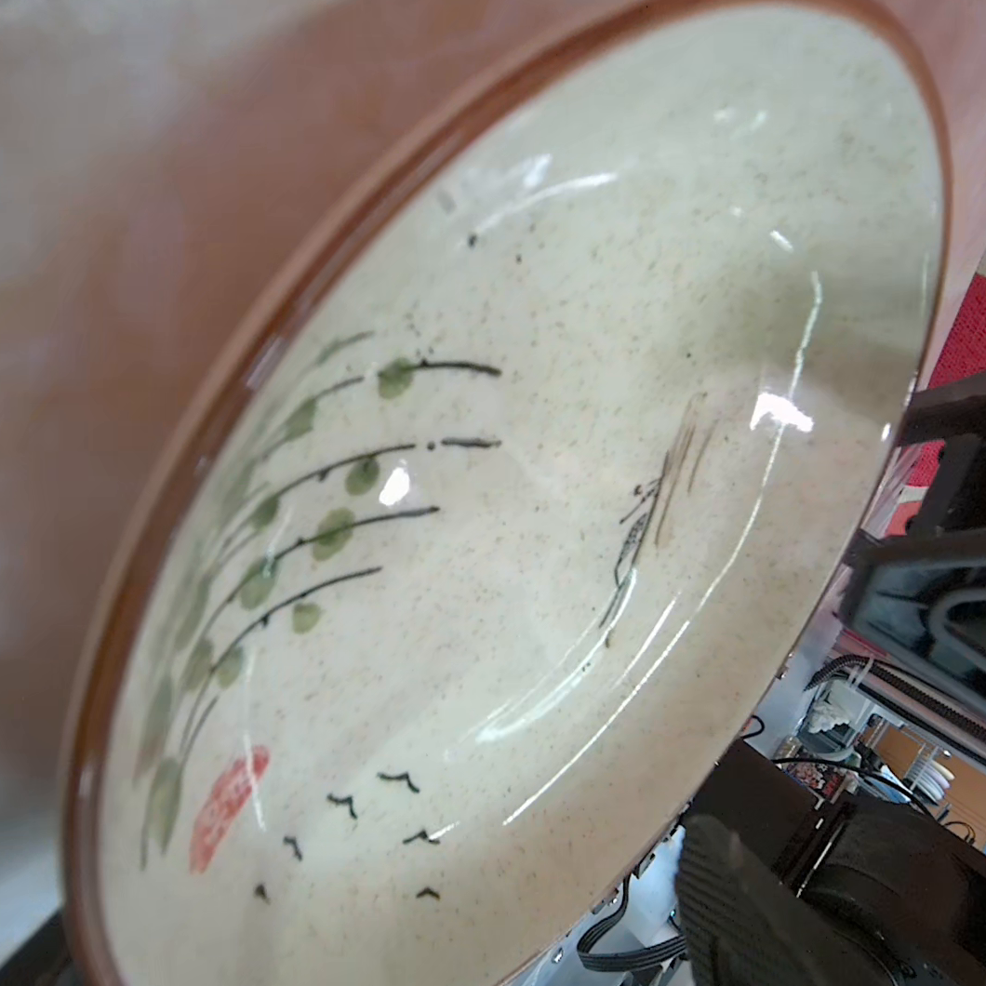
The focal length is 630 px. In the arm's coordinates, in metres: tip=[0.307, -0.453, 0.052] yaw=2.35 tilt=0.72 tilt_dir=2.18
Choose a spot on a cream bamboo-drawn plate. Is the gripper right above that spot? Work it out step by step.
Cream bamboo-drawn plate: pixel (511, 489)
Spot straight below the gripper: (321, 724)
Gap right in the image ~ 0.044 m
Gap up in the image ~ 0.030 m
Image right, in the arm's axes = (cos(yaw), sin(yaw)) = (cos(2.35), sin(2.35)) = (-0.703, 0.711)
Image up, in the arm's axes = (-sin(yaw), cos(yaw)) = (-0.711, -0.703)
Move = gap right * image right + gap up * image up = 0.044 * (-0.703, 0.711) + 0.030 * (-0.711, -0.703) = (-0.052, 0.010) m
Target = tip + move = (0.307, -0.453) + (-0.052, 0.010) = (0.255, -0.443) m
Distance to move = sqrt((-0.052)**2 + 0.010**2) = 0.053 m
Lined up (within 0.02 m)? 0.053 >= 0.02, so no
